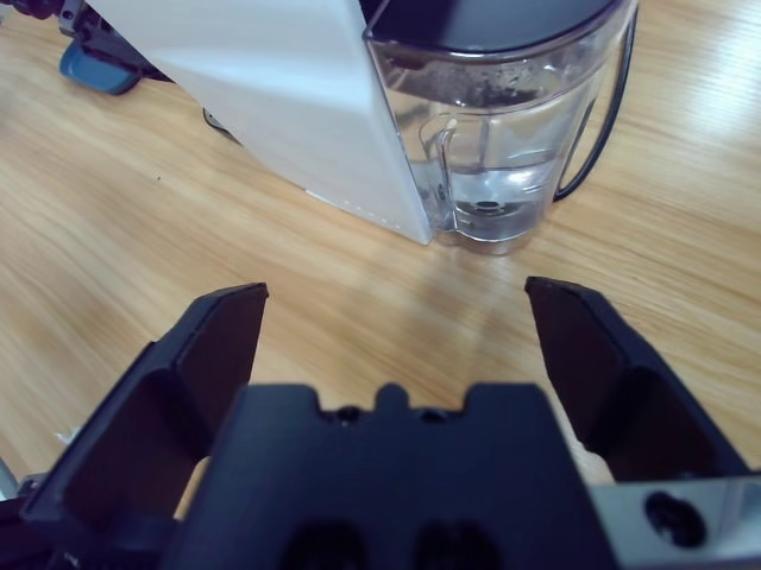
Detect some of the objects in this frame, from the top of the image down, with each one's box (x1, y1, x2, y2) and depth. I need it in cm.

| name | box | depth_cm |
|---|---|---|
| white coffee machine | [88, 0, 636, 253] | 13.9 |
| clear plastic water tank | [365, 0, 636, 251] | 11.4 |

